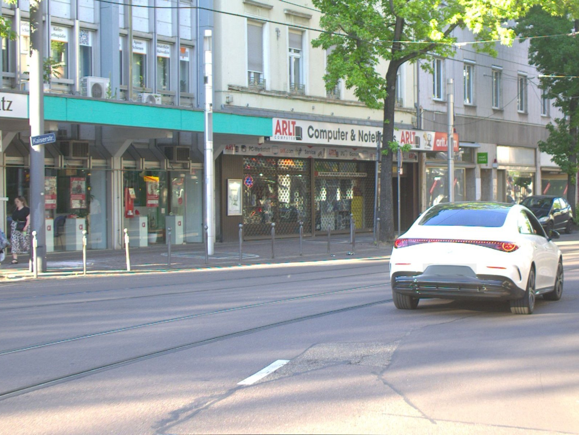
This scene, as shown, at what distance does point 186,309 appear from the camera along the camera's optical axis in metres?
16.9

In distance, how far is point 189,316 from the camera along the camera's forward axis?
52.2ft

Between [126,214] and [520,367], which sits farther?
[126,214]

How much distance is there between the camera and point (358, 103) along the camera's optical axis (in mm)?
46358

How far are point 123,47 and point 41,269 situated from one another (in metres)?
10.2

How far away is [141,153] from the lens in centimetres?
3609

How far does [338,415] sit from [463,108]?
152 feet

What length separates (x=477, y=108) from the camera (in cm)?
5579

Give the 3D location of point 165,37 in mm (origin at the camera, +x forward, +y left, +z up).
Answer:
(37282, 3726, 5389)

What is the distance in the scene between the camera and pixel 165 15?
37206 mm

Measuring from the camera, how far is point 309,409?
910 cm

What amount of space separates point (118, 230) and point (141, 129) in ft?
9.59

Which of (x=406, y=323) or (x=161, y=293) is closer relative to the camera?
(x=406, y=323)

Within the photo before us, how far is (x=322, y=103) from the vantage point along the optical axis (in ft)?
145

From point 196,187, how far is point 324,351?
26.6 meters

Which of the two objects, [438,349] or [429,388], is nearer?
[429,388]

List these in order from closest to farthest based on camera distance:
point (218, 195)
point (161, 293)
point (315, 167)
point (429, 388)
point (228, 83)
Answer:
point (429, 388) < point (161, 293) < point (218, 195) < point (228, 83) < point (315, 167)

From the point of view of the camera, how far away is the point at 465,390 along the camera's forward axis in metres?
10.1

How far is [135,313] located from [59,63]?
657 inches

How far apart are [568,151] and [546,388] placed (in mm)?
47061

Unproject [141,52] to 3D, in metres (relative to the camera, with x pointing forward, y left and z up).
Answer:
(36.33, 4.35, 4.81)

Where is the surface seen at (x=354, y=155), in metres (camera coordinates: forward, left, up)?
(45.89, -2.39, 2.28)

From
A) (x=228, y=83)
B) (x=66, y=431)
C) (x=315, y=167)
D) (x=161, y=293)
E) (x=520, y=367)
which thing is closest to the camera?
(x=66, y=431)
